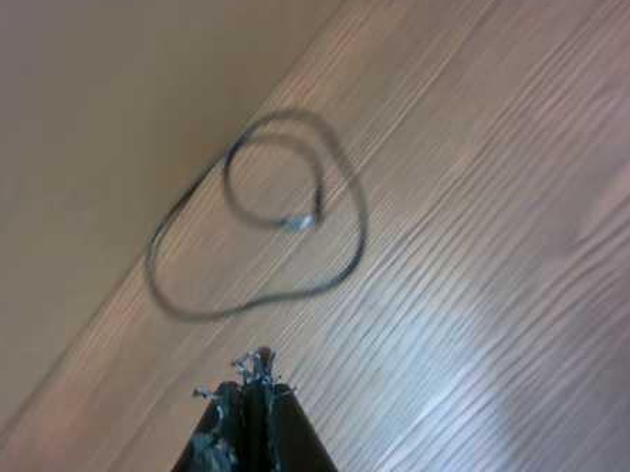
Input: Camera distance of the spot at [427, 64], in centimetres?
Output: 53 cm
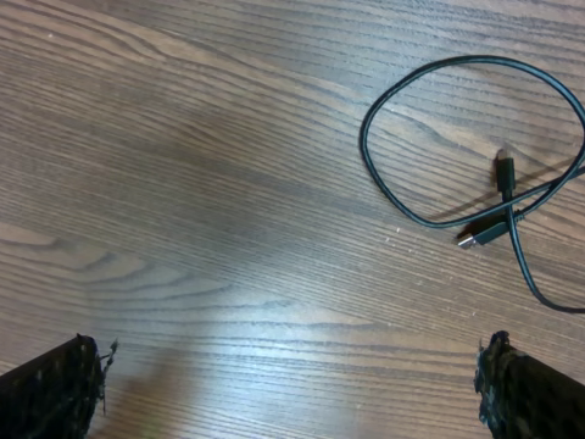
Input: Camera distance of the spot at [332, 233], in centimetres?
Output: 30 cm
